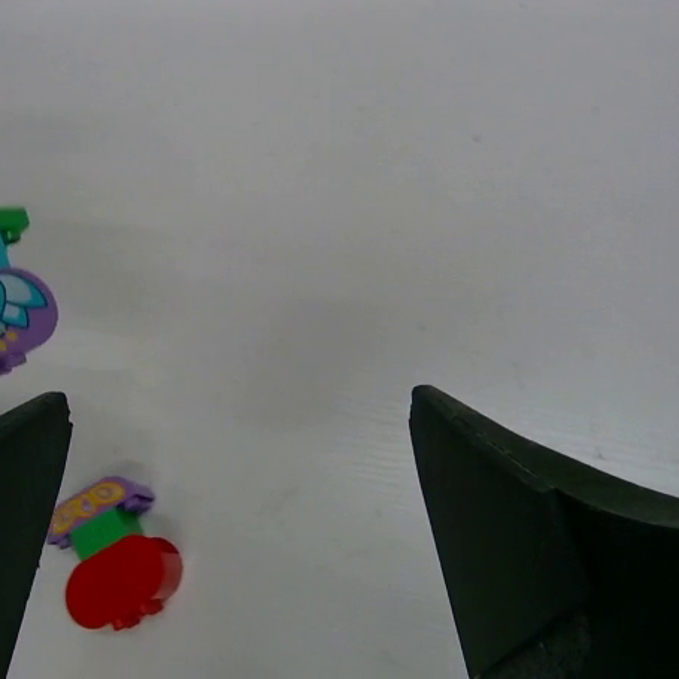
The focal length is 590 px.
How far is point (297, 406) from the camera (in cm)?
38.3
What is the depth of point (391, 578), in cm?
33.2
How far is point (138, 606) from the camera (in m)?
0.327
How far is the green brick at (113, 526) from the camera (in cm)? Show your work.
Physical span ≈ 4.0 cm
Endpoints: (73, 545), (137, 516)
Apparent span = √((137 − 73)² + (545 − 516)²) = 70 px
Distance = focal length × physical span / apparent span = 590 × 4.0 / 70 = 33.7 cm
